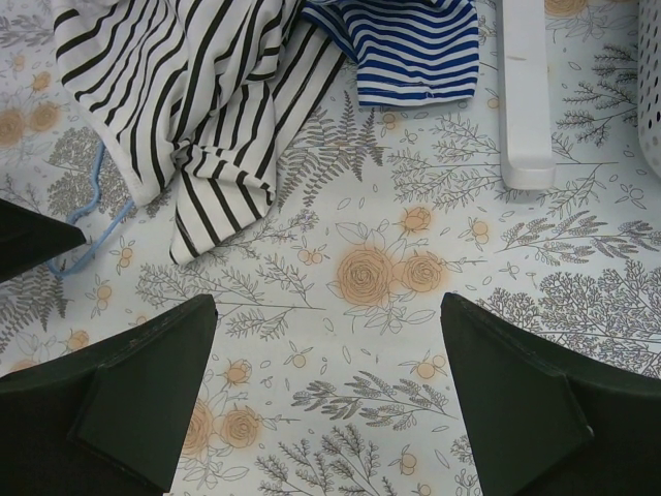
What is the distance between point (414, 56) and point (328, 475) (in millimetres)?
306

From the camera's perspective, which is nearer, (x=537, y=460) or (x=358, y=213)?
(x=537, y=460)

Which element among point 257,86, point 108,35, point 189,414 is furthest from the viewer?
point 108,35

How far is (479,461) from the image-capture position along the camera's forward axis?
11.1 cm

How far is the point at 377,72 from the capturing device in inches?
11.34

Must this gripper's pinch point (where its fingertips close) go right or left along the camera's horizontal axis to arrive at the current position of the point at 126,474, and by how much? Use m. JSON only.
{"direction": "left", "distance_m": 0.042}

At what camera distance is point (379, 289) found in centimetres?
29.2

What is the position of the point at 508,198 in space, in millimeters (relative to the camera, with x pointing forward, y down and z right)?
(288, -38, 127)

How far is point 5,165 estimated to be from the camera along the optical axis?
371 millimetres

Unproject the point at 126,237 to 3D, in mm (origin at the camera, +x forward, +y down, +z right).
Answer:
(335, -13, -170)

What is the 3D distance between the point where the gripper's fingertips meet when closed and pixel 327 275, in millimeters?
151

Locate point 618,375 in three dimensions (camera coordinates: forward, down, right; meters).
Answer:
(0.075, 0.023, 0.054)

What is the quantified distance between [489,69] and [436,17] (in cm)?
5.8

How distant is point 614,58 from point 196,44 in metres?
0.304

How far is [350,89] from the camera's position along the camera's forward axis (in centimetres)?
32.5

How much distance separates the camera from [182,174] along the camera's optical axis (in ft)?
1.073

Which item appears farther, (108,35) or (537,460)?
(108,35)

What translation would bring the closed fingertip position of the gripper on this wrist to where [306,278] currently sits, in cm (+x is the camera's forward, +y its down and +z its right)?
(15.4, 0.0, -1.7)

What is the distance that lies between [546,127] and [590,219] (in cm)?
7.0

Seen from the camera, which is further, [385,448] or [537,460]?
[385,448]

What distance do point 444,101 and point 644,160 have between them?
14.4 centimetres

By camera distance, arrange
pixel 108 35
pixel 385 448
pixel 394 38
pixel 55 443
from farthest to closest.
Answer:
1. pixel 108 35
2. pixel 394 38
3. pixel 385 448
4. pixel 55 443

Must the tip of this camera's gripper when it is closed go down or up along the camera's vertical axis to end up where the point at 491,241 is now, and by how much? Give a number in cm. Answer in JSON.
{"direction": "up", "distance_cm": 2.7}

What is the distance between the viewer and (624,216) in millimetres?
273

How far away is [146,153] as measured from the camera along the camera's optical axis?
11.71 inches

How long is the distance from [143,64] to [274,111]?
0.368 feet

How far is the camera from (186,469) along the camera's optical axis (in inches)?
11.51
